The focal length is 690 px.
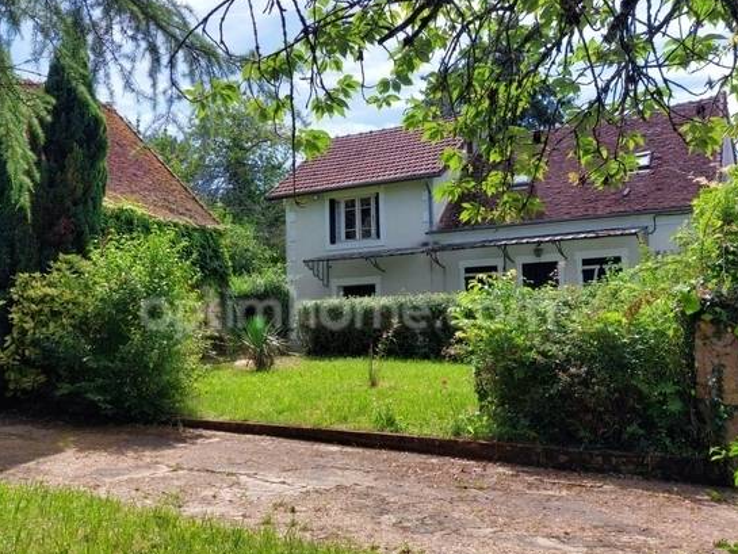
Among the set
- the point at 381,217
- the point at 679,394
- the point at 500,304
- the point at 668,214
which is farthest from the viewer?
the point at 381,217

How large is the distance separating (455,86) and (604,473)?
14.0 ft

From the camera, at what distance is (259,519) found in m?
5.13

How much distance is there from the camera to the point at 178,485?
619 cm

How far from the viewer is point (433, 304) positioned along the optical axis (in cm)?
1819

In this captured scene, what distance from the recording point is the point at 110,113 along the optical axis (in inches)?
803

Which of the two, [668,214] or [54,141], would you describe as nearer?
[54,141]

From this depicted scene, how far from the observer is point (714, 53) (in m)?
4.60

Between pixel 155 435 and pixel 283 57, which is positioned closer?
pixel 283 57

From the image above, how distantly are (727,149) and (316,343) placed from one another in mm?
13361

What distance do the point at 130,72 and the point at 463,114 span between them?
2353 mm

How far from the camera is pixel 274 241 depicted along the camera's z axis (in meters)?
42.2

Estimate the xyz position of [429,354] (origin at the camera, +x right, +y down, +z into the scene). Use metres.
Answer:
(1.58, 2.01, 18.07)

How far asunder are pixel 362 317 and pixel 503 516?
46.7 feet

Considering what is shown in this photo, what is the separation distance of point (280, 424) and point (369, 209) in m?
15.7

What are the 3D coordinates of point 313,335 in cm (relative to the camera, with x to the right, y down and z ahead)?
(-164, 171, 2018)

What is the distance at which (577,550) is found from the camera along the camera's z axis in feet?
15.1

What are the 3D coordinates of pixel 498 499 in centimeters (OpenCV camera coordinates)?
(110, 189, 594)

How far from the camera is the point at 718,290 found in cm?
669

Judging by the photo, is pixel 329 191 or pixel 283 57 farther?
pixel 329 191

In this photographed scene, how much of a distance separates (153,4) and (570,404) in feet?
18.4

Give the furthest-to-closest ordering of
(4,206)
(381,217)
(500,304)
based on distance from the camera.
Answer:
(381,217)
(4,206)
(500,304)

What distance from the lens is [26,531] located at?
430 centimetres
